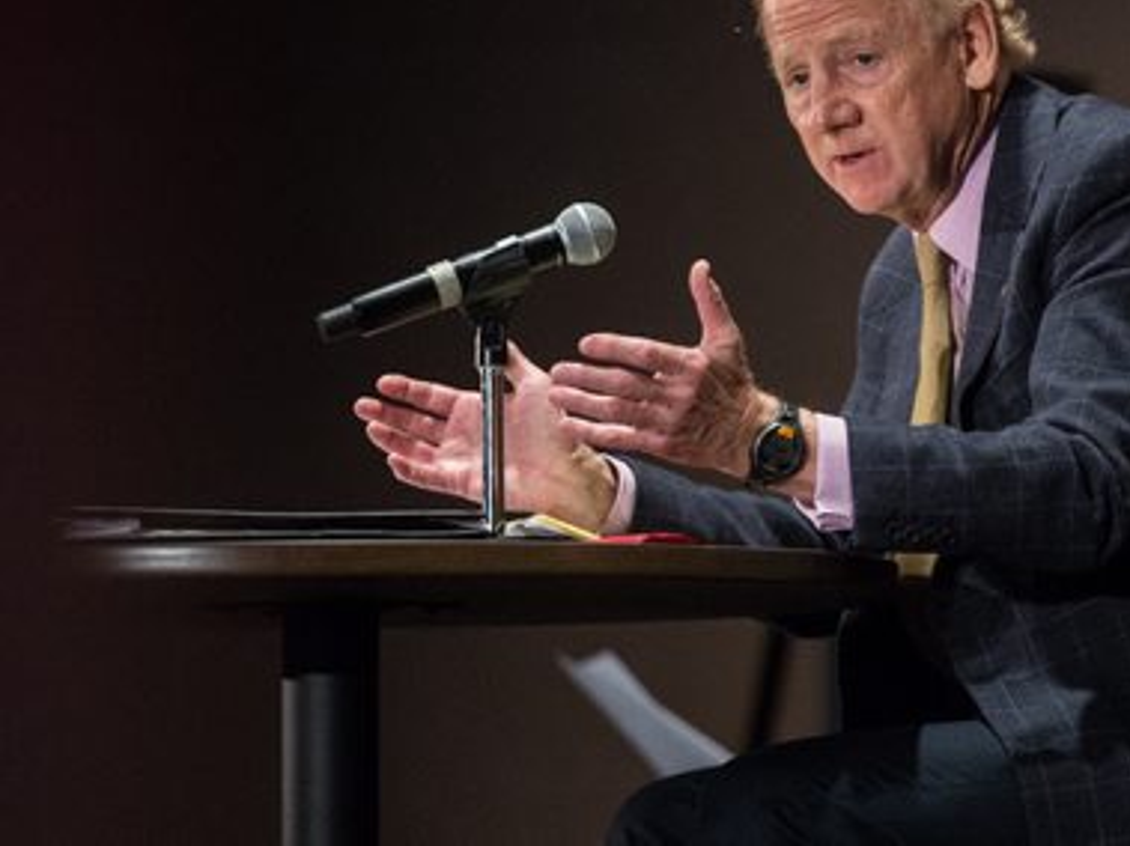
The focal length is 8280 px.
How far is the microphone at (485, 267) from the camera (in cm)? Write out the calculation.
Edge pixels: (328, 340), (614, 219)
True size across the line of sight ~ 18.8 cm
Apparent size = sqrt((614 - 328)**2 + (340 - 219)**2) = 311 px
Distance = focal length * true size / apparent size = 8280 * 18.8 / 311 = 500.5 cm
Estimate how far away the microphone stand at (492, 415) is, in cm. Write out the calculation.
Edge pixels: (489, 299), (489, 531)
True size across the line of sight ~ 14.2 cm
Apparent size = 531 - 299 = 232 px
Distance = focal length * true size / apparent size = 8280 * 14.2 / 232 = 506.8 cm
